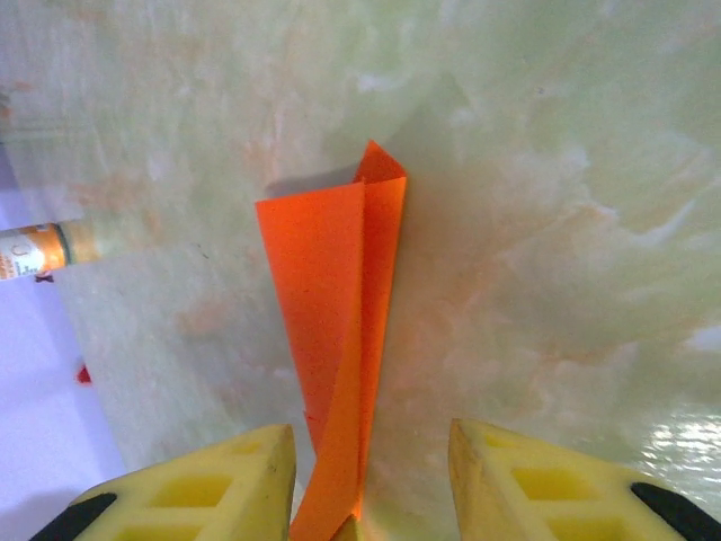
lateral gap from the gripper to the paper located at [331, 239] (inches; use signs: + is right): -0.5
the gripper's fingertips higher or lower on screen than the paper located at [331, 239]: lower
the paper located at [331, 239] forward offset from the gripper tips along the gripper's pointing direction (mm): 78
